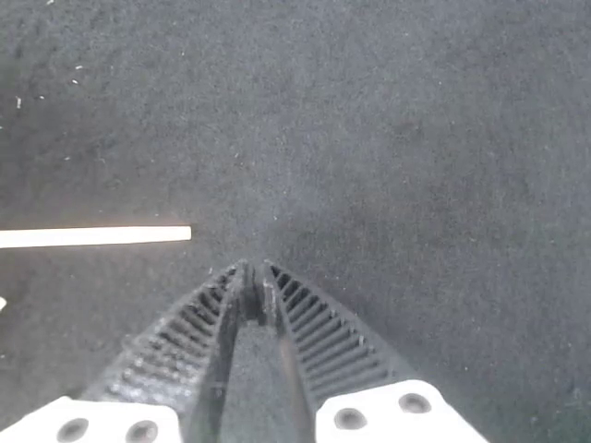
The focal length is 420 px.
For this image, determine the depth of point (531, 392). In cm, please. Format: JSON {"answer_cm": 14}
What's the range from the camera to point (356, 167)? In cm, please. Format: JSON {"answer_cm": 15}
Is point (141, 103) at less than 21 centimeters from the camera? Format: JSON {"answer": true}
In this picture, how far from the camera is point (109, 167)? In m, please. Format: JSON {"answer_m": 0.15}
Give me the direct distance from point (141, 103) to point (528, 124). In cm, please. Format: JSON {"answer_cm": 14}
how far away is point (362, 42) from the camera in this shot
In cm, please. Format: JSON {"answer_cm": 16}
